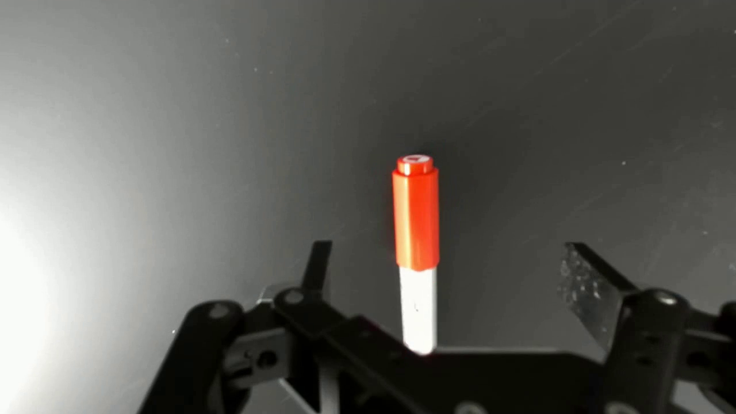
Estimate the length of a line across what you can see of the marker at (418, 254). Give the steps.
Physical size ≈ 1.9 cm
Opposite edges: (396, 254), (439, 254)
Apparent size = 439 - 396 = 43 px
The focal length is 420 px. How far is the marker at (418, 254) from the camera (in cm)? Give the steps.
Distance = focal length * physical size / apparent size = 420 * 1.9 / 43 = 18.6 cm
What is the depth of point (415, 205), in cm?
17.5
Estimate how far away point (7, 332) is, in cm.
20.7
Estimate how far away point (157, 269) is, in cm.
19.9
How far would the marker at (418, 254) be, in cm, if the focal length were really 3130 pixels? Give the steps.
Distance = focal length * physical size / apparent size = 3130 * 1.9 / 43 = 138.3 cm
